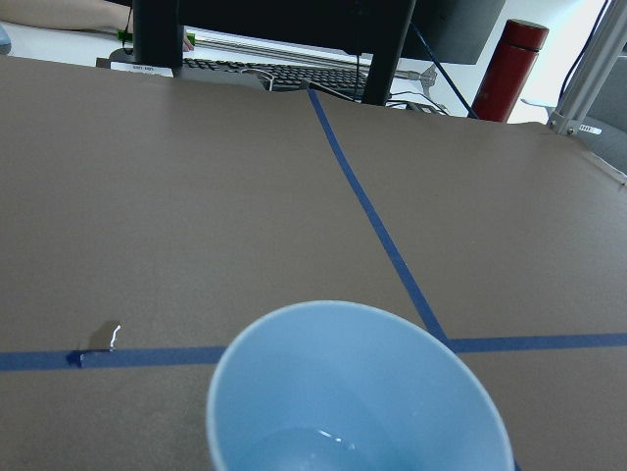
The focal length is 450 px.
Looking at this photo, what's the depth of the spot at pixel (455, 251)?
340 mm.
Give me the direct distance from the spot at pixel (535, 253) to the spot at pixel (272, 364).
292 mm.
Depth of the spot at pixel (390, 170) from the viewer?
435 mm.
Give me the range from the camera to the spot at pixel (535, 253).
363 mm.
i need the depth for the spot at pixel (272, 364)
143 mm.
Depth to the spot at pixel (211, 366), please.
214 mm.
